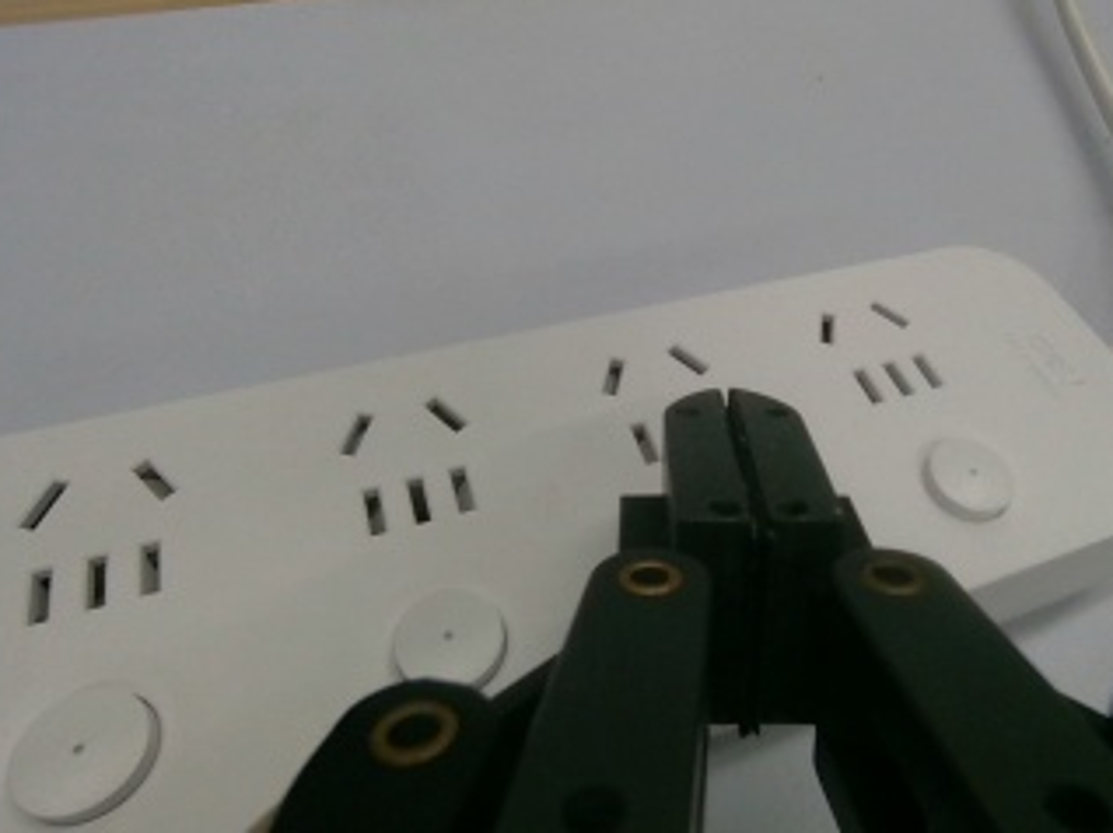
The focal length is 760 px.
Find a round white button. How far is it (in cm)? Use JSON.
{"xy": [971, 477], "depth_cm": 12.3}
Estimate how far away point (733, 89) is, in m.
0.24
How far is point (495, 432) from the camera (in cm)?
12.0
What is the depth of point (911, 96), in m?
0.25
